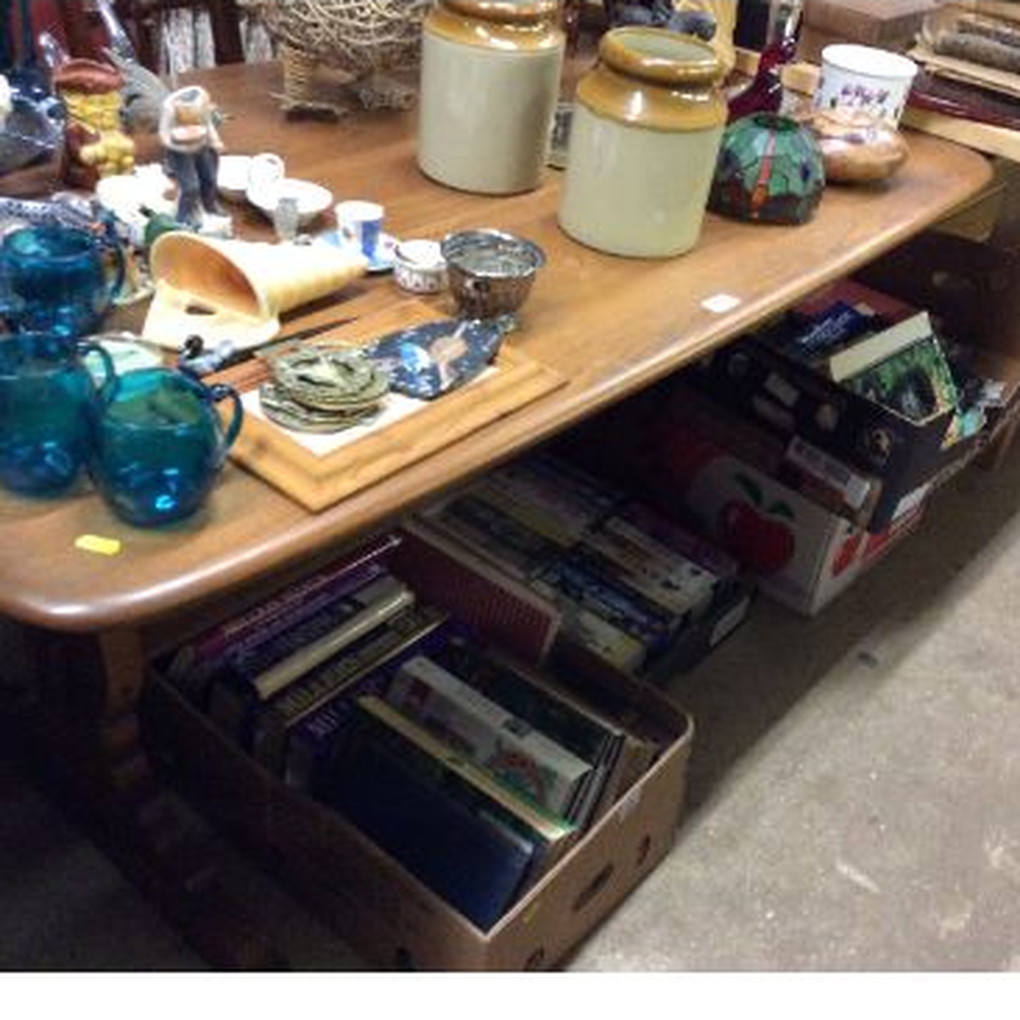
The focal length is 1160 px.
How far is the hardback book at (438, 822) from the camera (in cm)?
114.1
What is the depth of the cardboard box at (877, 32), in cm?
164.8
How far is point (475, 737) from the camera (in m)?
1.220
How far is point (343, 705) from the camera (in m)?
1.227
